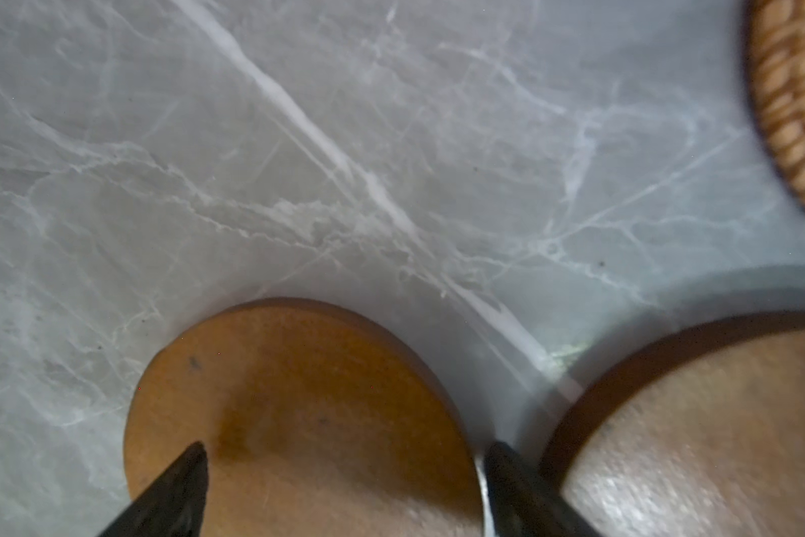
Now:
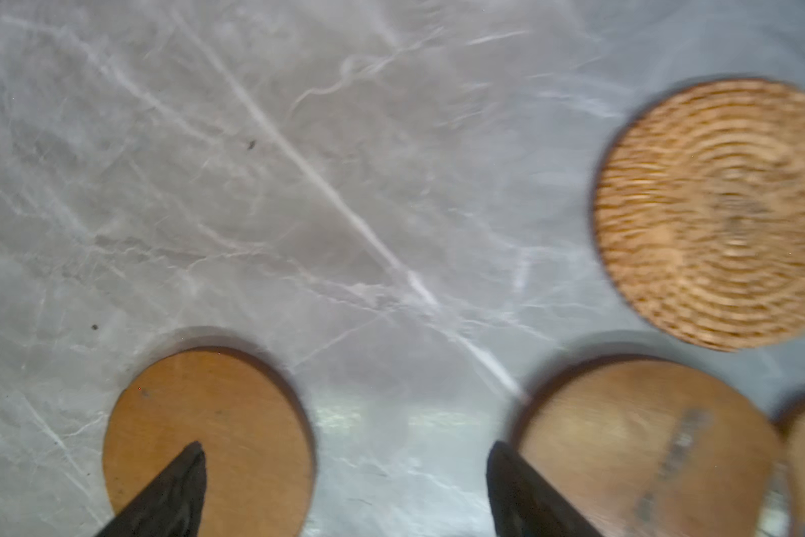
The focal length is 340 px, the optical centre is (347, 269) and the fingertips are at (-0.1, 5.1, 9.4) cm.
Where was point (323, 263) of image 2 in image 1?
[222, 171]
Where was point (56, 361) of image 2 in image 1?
out of view
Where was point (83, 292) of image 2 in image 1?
out of view
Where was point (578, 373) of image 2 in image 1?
[686, 357]
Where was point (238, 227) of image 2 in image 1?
[86, 118]
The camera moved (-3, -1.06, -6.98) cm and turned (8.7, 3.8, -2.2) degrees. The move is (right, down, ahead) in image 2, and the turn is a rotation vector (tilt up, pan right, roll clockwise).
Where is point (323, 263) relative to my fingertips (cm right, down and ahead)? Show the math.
Match in image 1: (222, 171)
Lens distortion: small
With the camera's turn undone = (222, 171) rotated by (-8.7, -3.8, 2.2) degrees = (203, 218)
Disparity in x = 203 - 323 = -120 px
Pixels from centre = 203 - 347 = -144 px
Depth = (focal length * move right - pixels from centre * move ahead) / disparity = (340 * (-3) - (-144) * (-6.98)) / (-120) = (-1020 - 1005.12) / (-120) = -2025.12 / (-120) = 16.9 cm
Right of the camera = (x - centre x) * depth / focal length = (323 - 347) * 16.9 / 340 = -1.2 cm
Down from the camera = (y - centre y) * depth / focal length = (263 - 269) * 16.9 / 340 = -0.3 cm
Offset = (right, down, depth) - fingertips = (-1.2, -0.3, 16.9) - (-0.1, 5.1, 9.4) = (-1.1, -5.4, 7.5) cm
If I closed now, would that point be between the fingertips? no
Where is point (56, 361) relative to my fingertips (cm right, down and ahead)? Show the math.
Match in image 1: out of view, so can't triangulate
Depth ~ 19.0 cm
Right of the camera ~ -16.2 cm
Down from the camera ~ 4.8 cm
Offset = (right, down, depth) - fingertips = (-16.2, 4.8, 19.0) - (-0.1, 5.1, 9.4) = (-16.1, -0.3, 9.6) cm
If I closed now, would that point be between the fingertips? no
